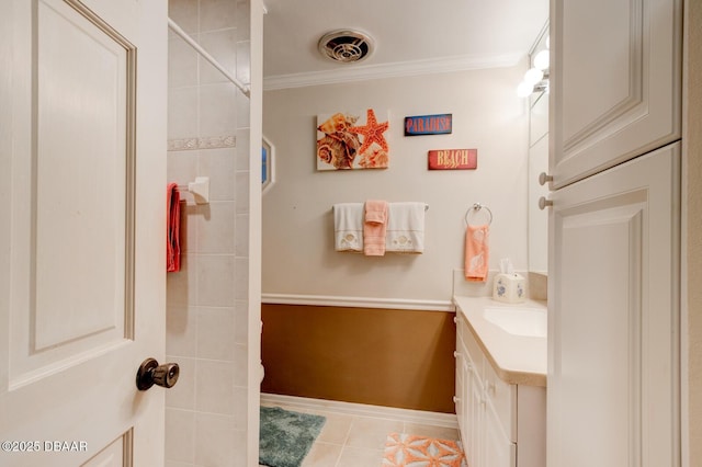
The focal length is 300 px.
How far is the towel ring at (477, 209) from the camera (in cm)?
202.7
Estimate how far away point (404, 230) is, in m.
2.045
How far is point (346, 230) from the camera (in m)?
2.104
